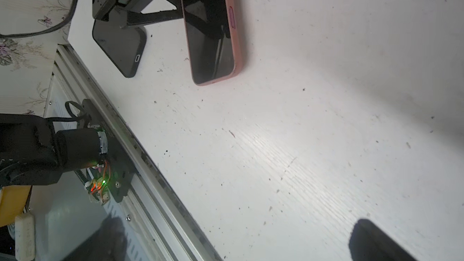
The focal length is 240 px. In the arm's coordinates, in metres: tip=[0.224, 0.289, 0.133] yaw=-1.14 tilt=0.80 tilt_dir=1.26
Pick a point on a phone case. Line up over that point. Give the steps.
Phone case: pixel (234, 34)
Going straight down, the gripper lands at: (326, 165)
Error right in the image ~ -0.084 m
Error up in the image ~ 0.114 m
Image right, in the arm's axes = (cos(yaw), sin(yaw)) = (cos(-1.14), sin(-1.14)) = (0.418, -0.909)
Image up, in the arm's axes = (-sin(yaw), cos(yaw)) = (0.909, 0.418)
Move = error right * image right + error up * image up = -0.084 * (0.418, -0.909) + 0.114 * (0.909, 0.418) = (0.069, 0.124) m
New position = tip + move = (0.224, 0.289) + (0.069, 0.124) = (0.293, 0.413) m
Distance to move = sqrt(0.069**2 + 0.124**2) = 0.142 m
Lined up already (within 0.02 m)? 0.142 >= 0.02, so no
